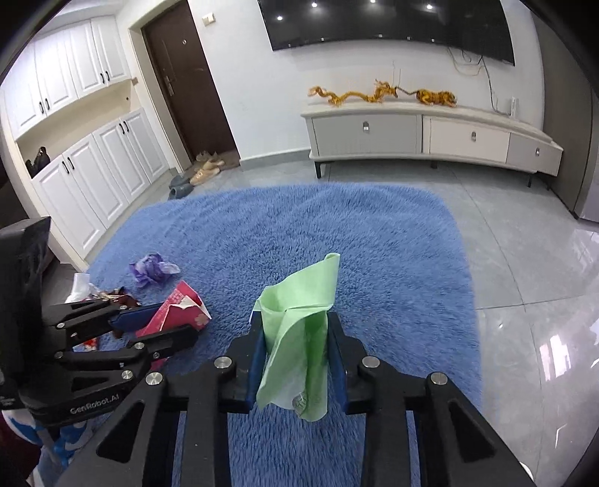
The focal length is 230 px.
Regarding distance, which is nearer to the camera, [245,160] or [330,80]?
[330,80]

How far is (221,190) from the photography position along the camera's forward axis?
1.535 meters

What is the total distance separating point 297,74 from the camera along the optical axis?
105.1cm

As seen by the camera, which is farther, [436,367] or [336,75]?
[336,75]

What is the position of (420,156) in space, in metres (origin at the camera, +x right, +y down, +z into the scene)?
(0.692, -0.582, 1.049)

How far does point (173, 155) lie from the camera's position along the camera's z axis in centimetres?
207.4

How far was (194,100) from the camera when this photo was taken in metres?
1.737

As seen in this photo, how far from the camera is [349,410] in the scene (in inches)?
2.45

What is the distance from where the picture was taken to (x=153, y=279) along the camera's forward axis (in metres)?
0.215

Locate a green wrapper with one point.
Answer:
(299, 333)

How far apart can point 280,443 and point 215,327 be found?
4.12 inches

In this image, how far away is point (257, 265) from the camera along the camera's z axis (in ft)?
0.696

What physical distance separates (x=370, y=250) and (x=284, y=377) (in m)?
0.134

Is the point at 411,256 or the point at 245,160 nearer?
the point at 411,256

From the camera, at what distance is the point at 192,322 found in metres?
0.154

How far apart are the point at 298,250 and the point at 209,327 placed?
104mm

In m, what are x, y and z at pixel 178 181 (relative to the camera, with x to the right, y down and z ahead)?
(-1.056, -0.719, 1.790)

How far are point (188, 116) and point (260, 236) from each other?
247.6 centimetres
